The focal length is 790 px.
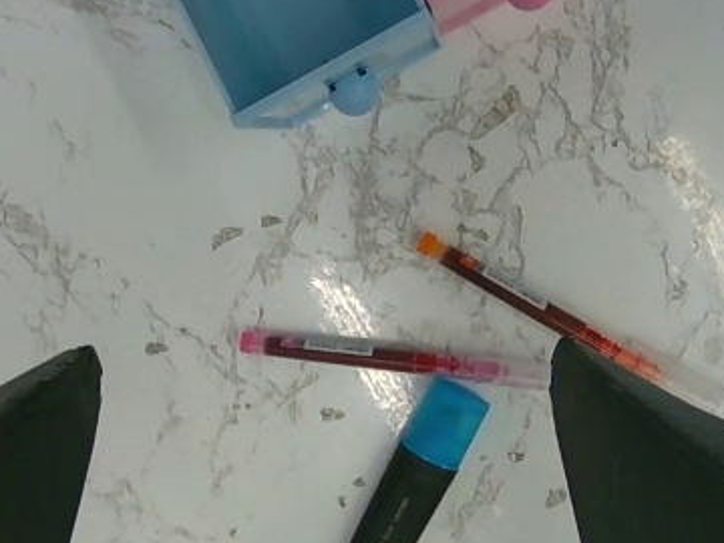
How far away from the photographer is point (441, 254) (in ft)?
1.089

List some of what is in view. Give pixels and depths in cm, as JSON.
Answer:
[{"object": "blue-ended black marker", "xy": [413, 487], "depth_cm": 33.8}]

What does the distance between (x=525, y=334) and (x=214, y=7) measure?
0.612 ft

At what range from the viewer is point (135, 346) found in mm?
359

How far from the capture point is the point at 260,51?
1.072ft

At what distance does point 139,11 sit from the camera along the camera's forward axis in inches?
13.28

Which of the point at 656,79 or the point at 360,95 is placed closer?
the point at 360,95

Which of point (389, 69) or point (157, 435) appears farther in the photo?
point (157, 435)

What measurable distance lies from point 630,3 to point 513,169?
8.0 cm

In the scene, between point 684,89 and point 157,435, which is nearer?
point 684,89

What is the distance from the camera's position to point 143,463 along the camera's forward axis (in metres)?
0.367

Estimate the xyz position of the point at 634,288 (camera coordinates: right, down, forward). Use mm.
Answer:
(113, 7, 333)

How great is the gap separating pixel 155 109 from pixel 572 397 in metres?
0.258

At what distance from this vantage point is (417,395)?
0.348 metres

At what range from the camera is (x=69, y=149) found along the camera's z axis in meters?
0.349

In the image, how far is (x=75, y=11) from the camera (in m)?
0.340

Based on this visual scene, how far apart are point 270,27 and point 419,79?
66mm

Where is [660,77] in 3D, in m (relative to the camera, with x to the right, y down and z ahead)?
(0.120, -0.078, 0.320)
